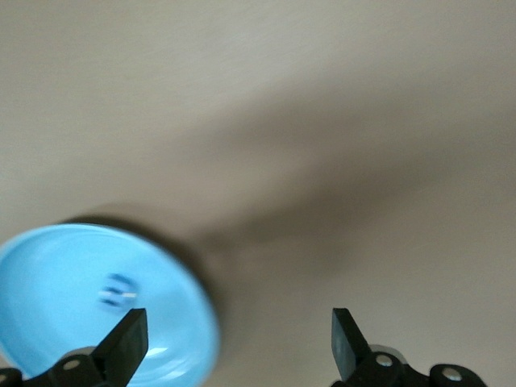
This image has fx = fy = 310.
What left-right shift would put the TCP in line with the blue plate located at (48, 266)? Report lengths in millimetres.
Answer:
173mm to the left.
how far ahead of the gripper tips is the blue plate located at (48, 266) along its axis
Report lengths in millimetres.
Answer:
103mm.
